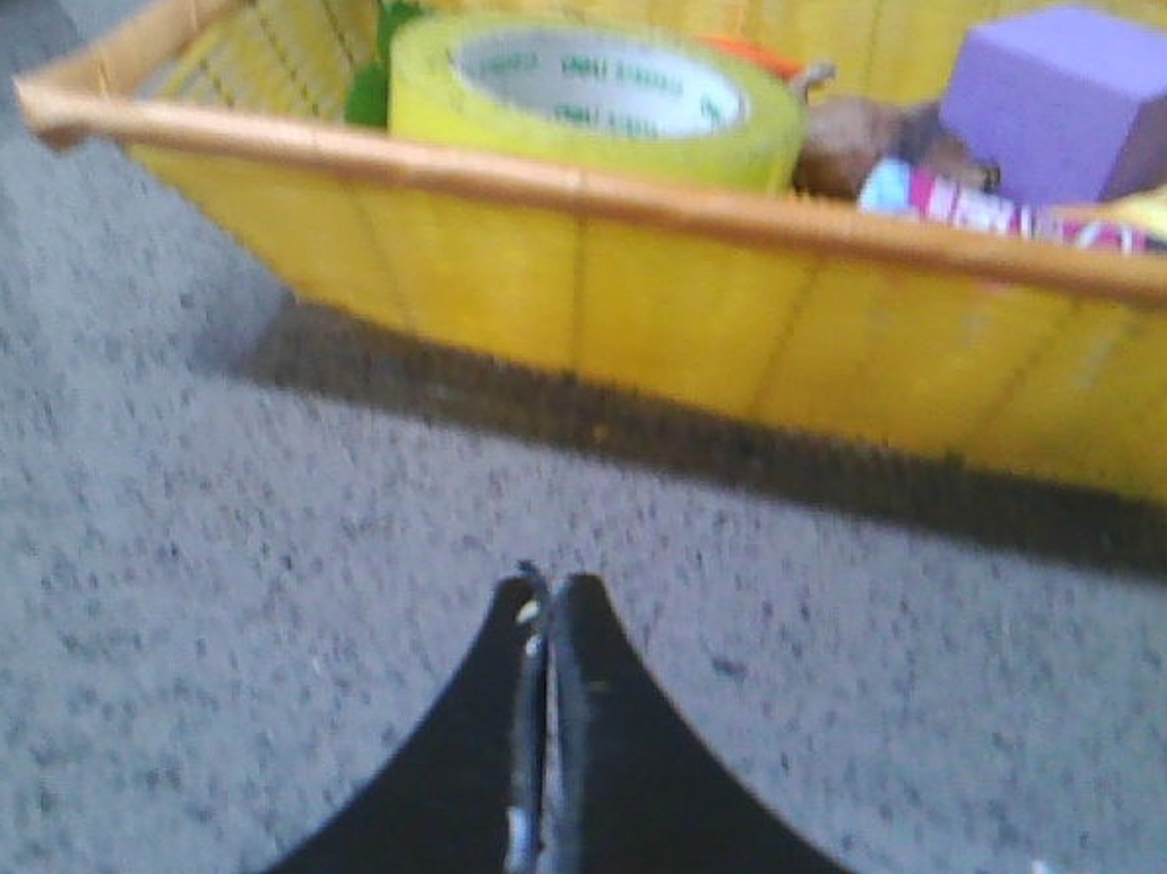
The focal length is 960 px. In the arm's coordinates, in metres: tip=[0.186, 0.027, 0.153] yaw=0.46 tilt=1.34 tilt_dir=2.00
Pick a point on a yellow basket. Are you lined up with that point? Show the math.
Yellow basket: pixel (1006, 354)
Going straight down, the gripper lands at: (527, 863)
Gap right in the picture: about 0.087 m
Gap up in the picture: about 0.073 m
Picture right, in the arm's axes = (cos(yaw), sin(yaw)) = (cos(0.46), sin(0.46)) = (0.896, 0.444)
Picture up, in the arm's axes = (-sin(yaw), cos(yaw)) = (-0.444, 0.896)
Move = gap right * picture right + gap up * picture up = 0.087 * (0.896, 0.444) + 0.073 * (-0.444, 0.896) = (0.046, 0.104) m
New position = tip + move = (0.186, 0.027) + (0.046, 0.104) = (0.232, 0.131) m
Length of the move = sqrt(0.046^2 + 0.104^2) = 0.114 m
Lined up (within 0.02 m)? 0.114 >= 0.02, so no
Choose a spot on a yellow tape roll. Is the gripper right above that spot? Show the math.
Yellow tape roll: pixel (641, 103)
Going straight down, the gripper lands at: (527, 863)
Gap right in the picture: about 0.033 m
Gap up in the picture: about 0.217 m
Picture right, in the arm's axes = (cos(yaw), sin(yaw)) = (cos(0.46), sin(0.46)) = (0.896, 0.444)
Picture up, in the arm's axes = (-sin(yaw), cos(yaw)) = (-0.444, 0.896)
Move = gap right * picture right + gap up * picture up = 0.033 * (0.896, 0.444) + 0.217 * (-0.444, 0.896) = (-0.067, 0.209) m
New position = tip + move = (0.186, 0.027) + (-0.067, 0.209) = (0.119, 0.236) m
Length of the move = sqrt((-0.067)^2 + 0.209^2) = 0.219 m
Lined up (within 0.02 m)? 0.219 >= 0.02, so no
